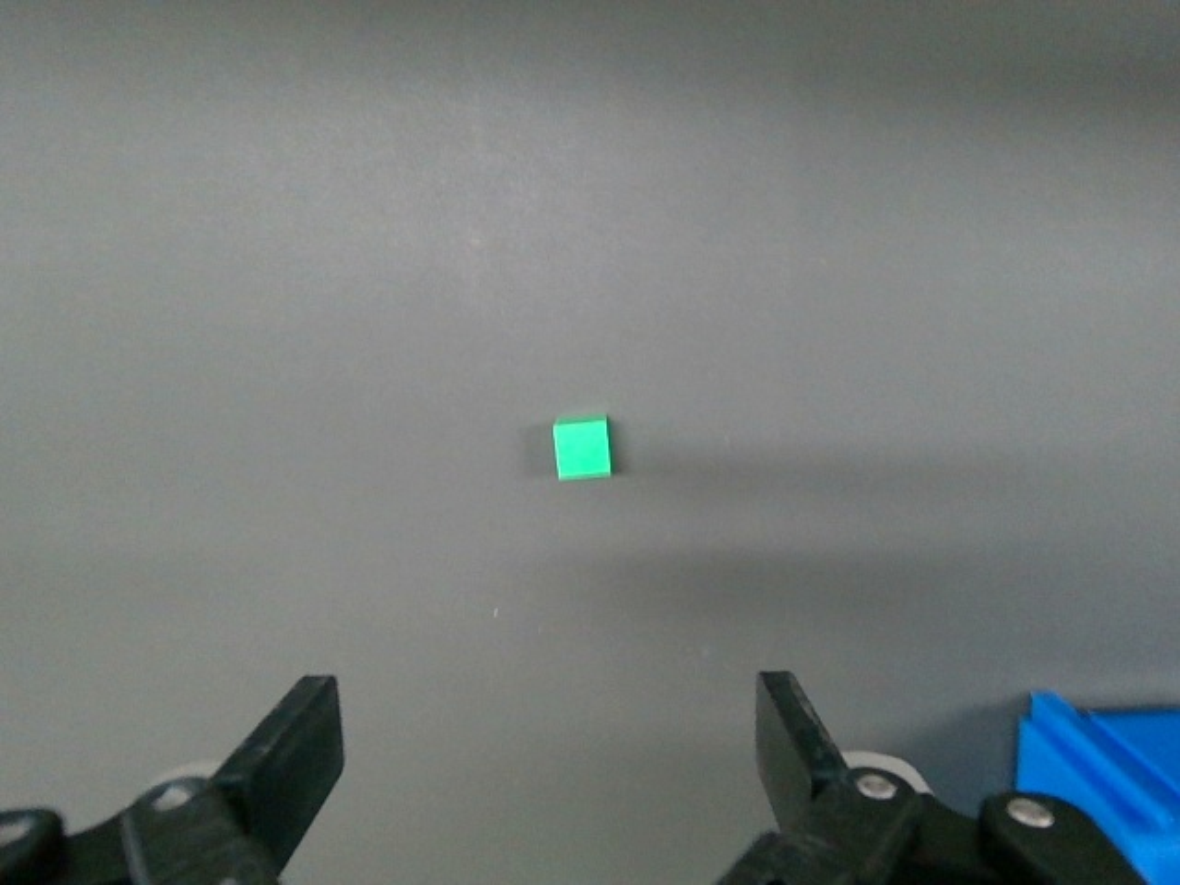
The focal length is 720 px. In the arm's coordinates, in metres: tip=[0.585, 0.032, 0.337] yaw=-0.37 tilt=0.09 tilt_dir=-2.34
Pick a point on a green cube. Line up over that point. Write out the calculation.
Green cube: pixel (579, 437)
Going straight down, the gripper lands at: (598, 457)
Error right in the image ≈ -0.013 m
Error up in the image ≈ 0.014 m
Image right, in the arm's axes = (cos(yaw), sin(yaw)) = (cos(-0.37), sin(-0.37)) = (0.932, -0.362)
Image up, in the arm's axes = (-sin(yaw), cos(yaw)) = (0.362, 0.932)
Move = error right · image right + error up · image up = -0.013 · (0.932, -0.362) + 0.014 · (0.362, 0.932) = (-0.007, 0.018) m
New position = tip + move = (0.585, 0.032) + (-0.007, 0.018) = (0.578, 0.050) m
Length of the move = √((-0.007)² + 0.018²) = 0.019 m
Lined up already (within 0.02 m)? 0.019 < 0.02, so yes
